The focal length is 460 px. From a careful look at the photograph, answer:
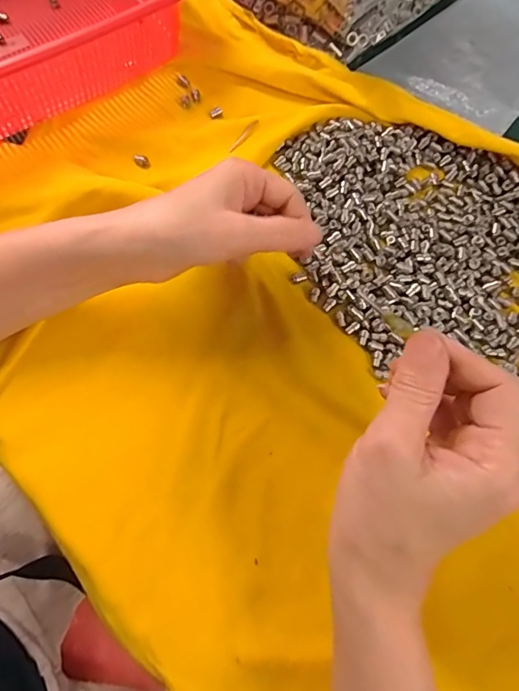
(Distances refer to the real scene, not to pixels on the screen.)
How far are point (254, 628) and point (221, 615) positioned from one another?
0.055ft

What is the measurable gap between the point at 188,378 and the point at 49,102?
239 millimetres

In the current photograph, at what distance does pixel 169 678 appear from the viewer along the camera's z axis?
0.247 m

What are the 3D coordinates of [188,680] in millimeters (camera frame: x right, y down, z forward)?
(-36, 154, 247)

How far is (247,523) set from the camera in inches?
10.66

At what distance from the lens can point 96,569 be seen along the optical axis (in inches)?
10.01

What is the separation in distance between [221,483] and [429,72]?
38.0 cm

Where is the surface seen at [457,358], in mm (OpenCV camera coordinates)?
(82, 3, 203)

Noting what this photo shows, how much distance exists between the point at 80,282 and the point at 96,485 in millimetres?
113

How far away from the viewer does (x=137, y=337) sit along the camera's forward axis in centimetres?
29.0

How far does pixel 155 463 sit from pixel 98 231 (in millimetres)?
135

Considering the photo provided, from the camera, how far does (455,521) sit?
7.47 inches

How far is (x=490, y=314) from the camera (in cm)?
31.7

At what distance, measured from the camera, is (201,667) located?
0.814 ft

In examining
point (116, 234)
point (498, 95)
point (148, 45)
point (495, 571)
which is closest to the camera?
point (116, 234)

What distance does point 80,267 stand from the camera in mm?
232

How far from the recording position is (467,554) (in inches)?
11.04

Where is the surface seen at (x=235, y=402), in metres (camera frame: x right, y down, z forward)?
(-0.016, 0.031, 0.286)

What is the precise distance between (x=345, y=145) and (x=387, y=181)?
0.042 m

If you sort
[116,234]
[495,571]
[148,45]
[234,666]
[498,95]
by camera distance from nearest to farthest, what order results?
1. [116,234]
2. [234,666]
3. [495,571]
4. [148,45]
5. [498,95]

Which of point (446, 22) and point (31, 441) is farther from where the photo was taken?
point (446, 22)

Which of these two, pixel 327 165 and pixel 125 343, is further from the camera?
pixel 327 165

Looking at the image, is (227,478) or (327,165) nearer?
(227,478)
